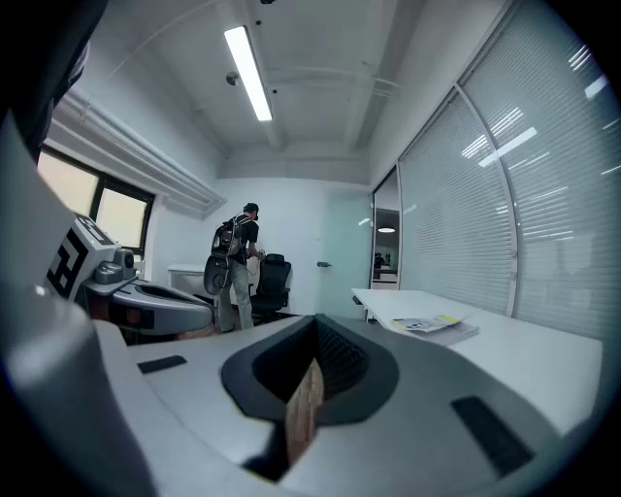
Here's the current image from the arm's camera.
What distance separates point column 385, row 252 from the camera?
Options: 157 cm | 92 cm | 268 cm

268 cm

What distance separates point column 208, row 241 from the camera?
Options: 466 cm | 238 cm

238 cm

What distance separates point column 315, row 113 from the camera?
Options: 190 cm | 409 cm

190 cm

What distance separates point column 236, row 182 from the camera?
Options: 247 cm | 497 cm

247 cm

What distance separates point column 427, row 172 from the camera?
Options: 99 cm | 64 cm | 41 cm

99 cm

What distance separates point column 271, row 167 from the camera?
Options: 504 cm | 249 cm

249 cm

